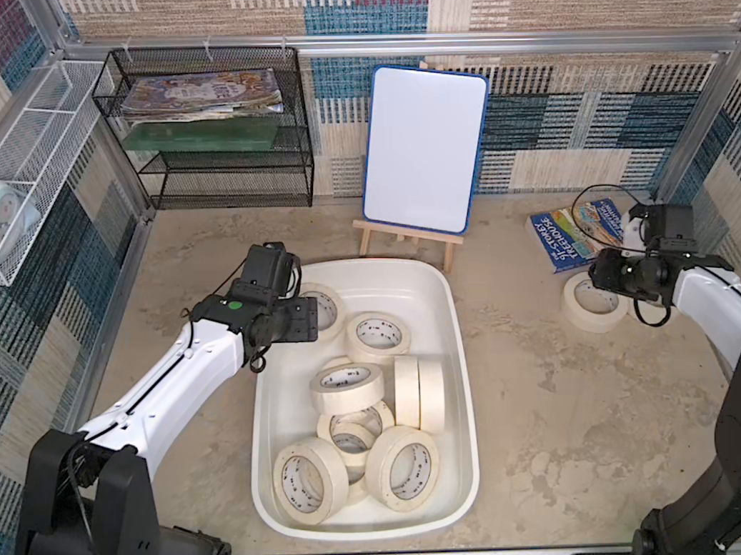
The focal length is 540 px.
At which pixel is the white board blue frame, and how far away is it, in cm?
(424, 138), 101.3 cm
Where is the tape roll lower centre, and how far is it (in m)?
(356, 432), 0.855 m
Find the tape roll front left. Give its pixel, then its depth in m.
(308, 488), 0.832 m
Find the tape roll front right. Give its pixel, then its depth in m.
(401, 465), 0.848 m
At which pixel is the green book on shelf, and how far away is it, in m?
(160, 133), 1.012 m
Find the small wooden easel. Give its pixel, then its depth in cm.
(449, 240), 105.4 cm
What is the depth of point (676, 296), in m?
0.67
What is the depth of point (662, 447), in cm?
88.0
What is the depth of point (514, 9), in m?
0.94
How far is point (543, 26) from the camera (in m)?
0.97
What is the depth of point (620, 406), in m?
0.92
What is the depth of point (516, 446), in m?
0.88
